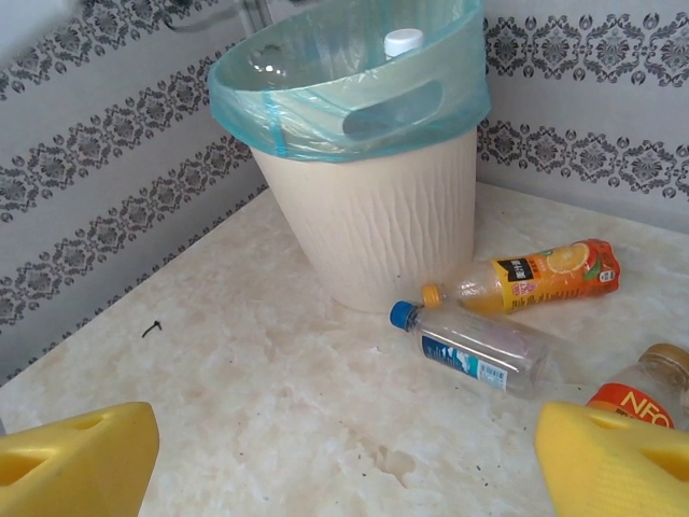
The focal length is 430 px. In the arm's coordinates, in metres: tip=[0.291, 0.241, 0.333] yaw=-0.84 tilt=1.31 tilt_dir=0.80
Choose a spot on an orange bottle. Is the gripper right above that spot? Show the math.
Orange bottle: pixel (538, 275)
Where the gripper would land: below the picture
Gap right in the picture ≈ 0.147 m
Gap up in the picture ≈ 0.279 m
Picture right, in the arm's axes = (cos(yaw), sin(yaw)) = (cos(-0.84), sin(-0.84)) = (0.667, -0.745)
Picture up, in the arm's axes = (-sin(yaw), cos(yaw)) = (0.745, 0.667)
Move = gap right × picture right + gap up × picture up = 0.147 × (0.667, -0.745) + 0.279 × (0.745, 0.667) = (0.306, 0.077) m
Target = tip + move = (0.291, 0.241) + (0.306, 0.077) = (0.597, 0.318) m
Length of the move = √(0.306² + 0.077²) = 0.316 m
Lined up (within 0.02 m)? 0.316 ≥ 0.02, so no
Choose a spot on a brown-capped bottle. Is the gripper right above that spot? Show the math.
Brown-capped bottle: pixel (644, 393)
Where the gripper would land: below the picture
Gap right in the picture ≈ 0.180 m
Gap up in the picture ≈ 0.135 m
Picture right, in the arm's axes = (cos(yaw), sin(yaw)) = (cos(-0.84), sin(-0.84)) = (0.667, -0.745)
Picture up, in the arm's axes = (-sin(yaw), cos(yaw)) = (0.745, 0.667)
Move = gap right × picture right + gap up × picture up = 0.180 × (0.667, -0.745) + 0.135 × (0.745, 0.667) = (0.221, -0.044) m
Target = tip + move = (0.291, 0.241) + (0.221, -0.044) = (0.512, 0.197) m
Length of the move = √(0.221² + (-0.044)²) = 0.225 m
Lined up (within 0.02 m)? 0.225 ≥ 0.02, so no
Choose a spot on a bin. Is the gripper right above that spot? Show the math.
Bin: pixel (377, 215)
Where the gripper would land: below the picture
Gap right in the picture ≈ -0.005 m
Gap up in the picture ≈ 0.291 m
Picture right, in the arm's axes = (cos(yaw), sin(yaw)) = (cos(-0.84), sin(-0.84)) = (0.667, -0.745)
Picture up, in the arm's axes = (-sin(yaw), cos(yaw)) = (0.745, 0.667)
Move = gap right × picture right + gap up × picture up = -0.005 × (0.667, -0.745) + 0.291 × (0.745, 0.667) = (0.213, 0.198) m
Target = tip + move = (0.291, 0.241) + (0.213, 0.198) = (0.504, 0.439) m
Length of the move = √(0.213² + 0.198²) = 0.291 m
Lined up (within 0.02 m)? 0.291 ≥ 0.02, so no
